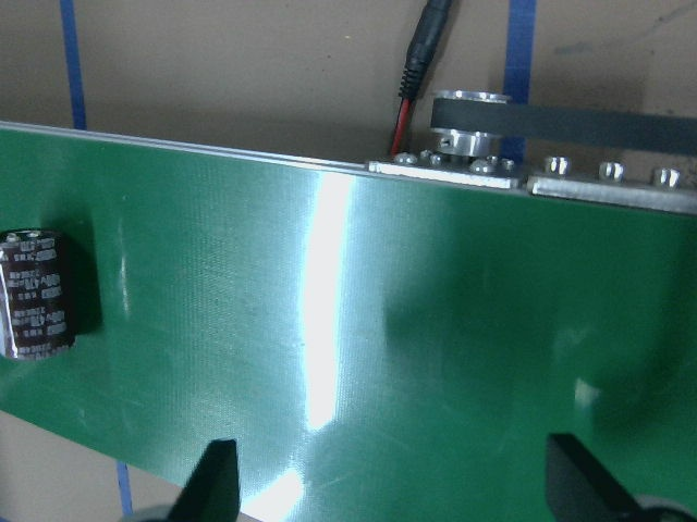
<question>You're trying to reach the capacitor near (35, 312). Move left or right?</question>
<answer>left</answer>
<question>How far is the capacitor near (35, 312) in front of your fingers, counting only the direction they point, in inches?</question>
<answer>2.2 inches</answer>
